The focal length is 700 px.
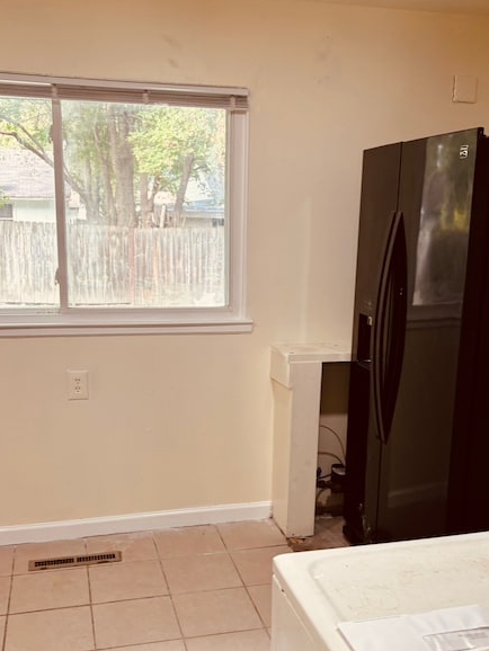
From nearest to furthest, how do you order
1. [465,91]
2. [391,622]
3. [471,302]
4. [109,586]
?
1. [391,622]
2. [471,302]
3. [109,586]
4. [465,91]

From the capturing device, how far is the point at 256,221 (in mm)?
3295

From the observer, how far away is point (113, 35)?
3.05 metres

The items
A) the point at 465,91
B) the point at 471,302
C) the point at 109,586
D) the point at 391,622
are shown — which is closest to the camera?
the point at 391,622

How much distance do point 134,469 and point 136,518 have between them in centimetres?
25

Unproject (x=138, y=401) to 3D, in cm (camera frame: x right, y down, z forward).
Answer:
(-50, 36, 327)

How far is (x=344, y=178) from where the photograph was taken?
338cm

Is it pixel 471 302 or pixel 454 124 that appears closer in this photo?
pixel 471 302

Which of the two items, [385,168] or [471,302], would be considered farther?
[385,168]

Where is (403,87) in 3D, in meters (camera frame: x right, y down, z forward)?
(0.76, -1.12, 3.37)

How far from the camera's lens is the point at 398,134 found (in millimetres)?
3399

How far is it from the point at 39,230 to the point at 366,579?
93.8 inches

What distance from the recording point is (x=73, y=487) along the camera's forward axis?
3.25 meters

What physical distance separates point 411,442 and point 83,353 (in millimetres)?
1511

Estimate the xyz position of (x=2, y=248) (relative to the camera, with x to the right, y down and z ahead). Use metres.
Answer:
(-1.06, -0.33, 3.10)

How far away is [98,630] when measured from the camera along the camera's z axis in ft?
8.35

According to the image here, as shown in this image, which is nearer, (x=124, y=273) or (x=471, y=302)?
(x=471, y=302)

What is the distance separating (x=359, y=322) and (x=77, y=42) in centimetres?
170

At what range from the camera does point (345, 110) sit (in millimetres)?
3325

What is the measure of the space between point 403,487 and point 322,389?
892mm

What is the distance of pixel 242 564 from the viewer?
304cm

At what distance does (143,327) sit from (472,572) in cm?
222

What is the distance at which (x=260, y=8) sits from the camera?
3167 millimetres
